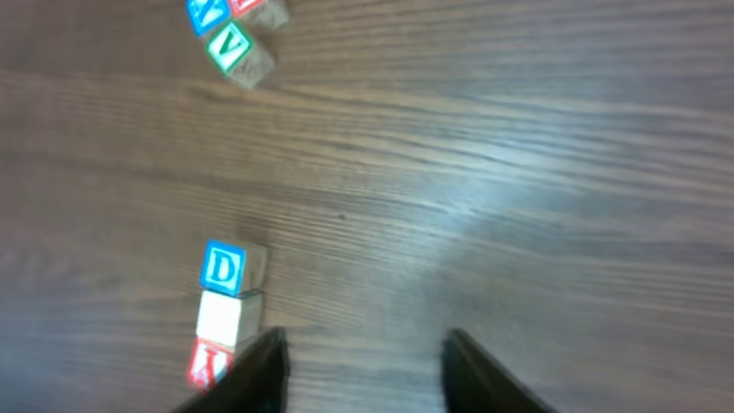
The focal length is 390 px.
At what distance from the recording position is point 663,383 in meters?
0.209

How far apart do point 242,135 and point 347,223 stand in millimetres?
104

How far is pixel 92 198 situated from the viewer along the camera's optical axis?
1.058ft

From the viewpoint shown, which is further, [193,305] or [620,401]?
[193,305]

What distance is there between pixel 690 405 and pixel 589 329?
0.192 ft

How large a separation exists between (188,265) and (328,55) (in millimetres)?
187

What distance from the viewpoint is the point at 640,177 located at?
21.6 centimetres

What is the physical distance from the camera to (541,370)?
225 mm

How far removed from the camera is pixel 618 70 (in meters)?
0.221

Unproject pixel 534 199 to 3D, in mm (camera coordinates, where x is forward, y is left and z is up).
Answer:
(230, -99, 4)

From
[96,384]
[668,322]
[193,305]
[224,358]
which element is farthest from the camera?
[96,384]

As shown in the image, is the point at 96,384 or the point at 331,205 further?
the point at 96,384

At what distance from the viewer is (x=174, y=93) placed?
304mm

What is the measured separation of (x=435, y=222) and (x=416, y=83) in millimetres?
91

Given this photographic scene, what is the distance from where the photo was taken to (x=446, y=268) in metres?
0.242

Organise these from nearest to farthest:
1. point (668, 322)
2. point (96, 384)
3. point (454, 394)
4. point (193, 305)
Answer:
point (454, 394)
point (668, 322)
point (193, 305)
point (96, 384)

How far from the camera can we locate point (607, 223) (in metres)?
0.219

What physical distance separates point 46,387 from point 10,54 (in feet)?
0.999

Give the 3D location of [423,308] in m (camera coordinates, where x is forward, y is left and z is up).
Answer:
(0.245, -0.035, -0.064)

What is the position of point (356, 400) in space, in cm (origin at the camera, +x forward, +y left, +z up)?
(25.3, 0.7, -12.7)

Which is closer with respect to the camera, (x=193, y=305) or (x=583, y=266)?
(x=583, y=266)

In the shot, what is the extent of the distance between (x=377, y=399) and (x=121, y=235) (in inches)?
9.38

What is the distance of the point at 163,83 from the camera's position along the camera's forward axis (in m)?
0.307
